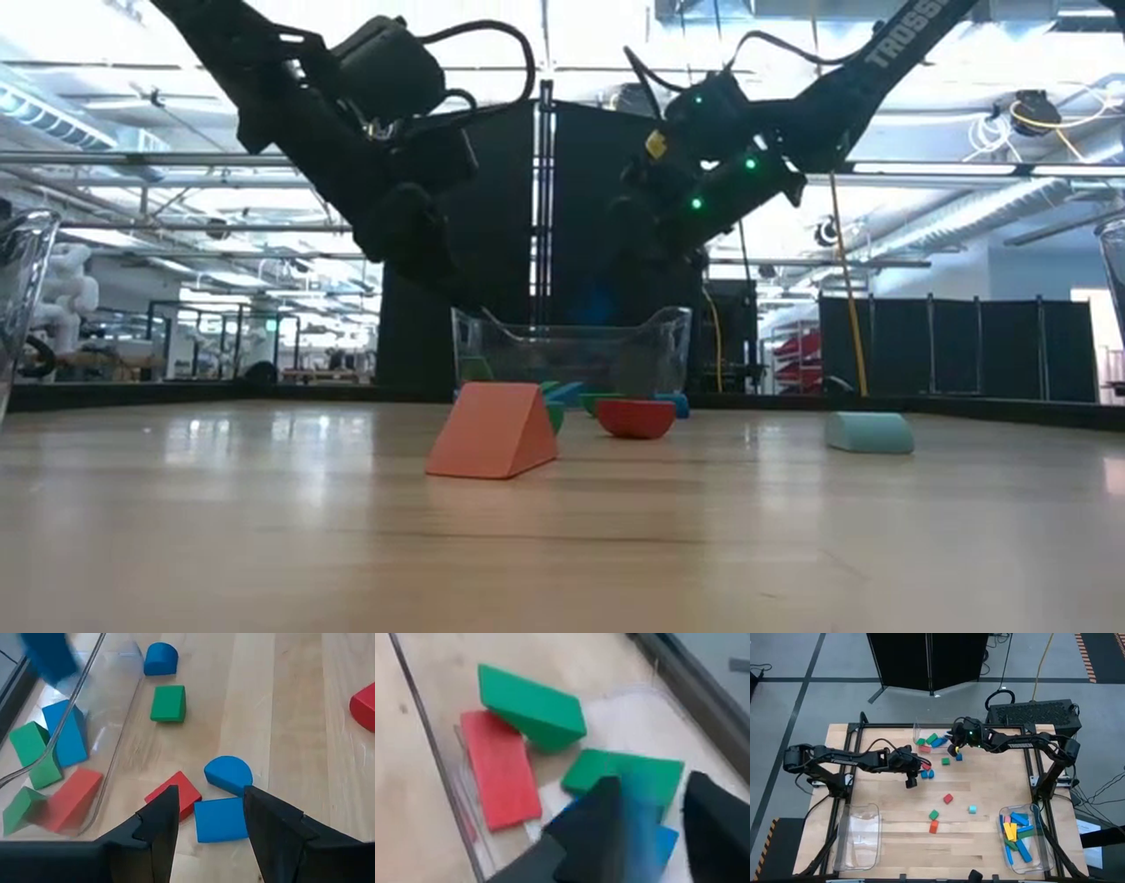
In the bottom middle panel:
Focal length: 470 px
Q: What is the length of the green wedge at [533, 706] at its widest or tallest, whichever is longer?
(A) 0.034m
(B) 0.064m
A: (B)
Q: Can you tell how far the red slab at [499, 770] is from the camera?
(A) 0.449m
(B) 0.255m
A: (B)
